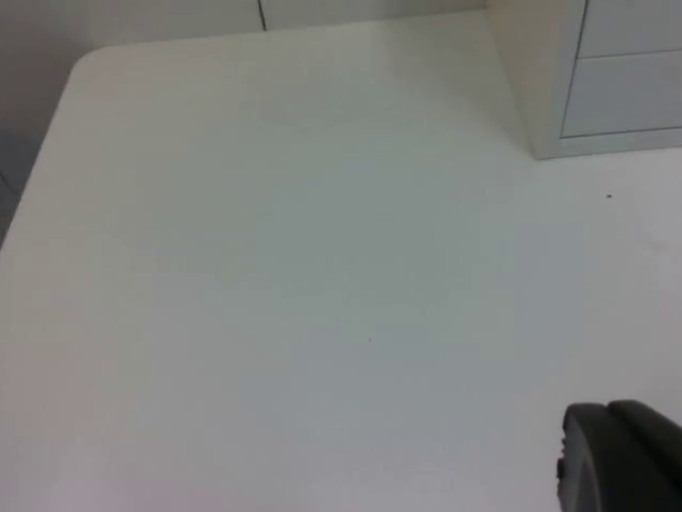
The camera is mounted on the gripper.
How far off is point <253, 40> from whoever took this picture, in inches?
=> 29.4in
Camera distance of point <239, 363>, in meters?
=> 0.464m
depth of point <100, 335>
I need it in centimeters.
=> 49.1cm
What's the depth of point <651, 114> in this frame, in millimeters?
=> 543mm
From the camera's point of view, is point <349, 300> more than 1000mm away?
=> no
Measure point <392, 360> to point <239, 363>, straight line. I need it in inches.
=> 4.2in
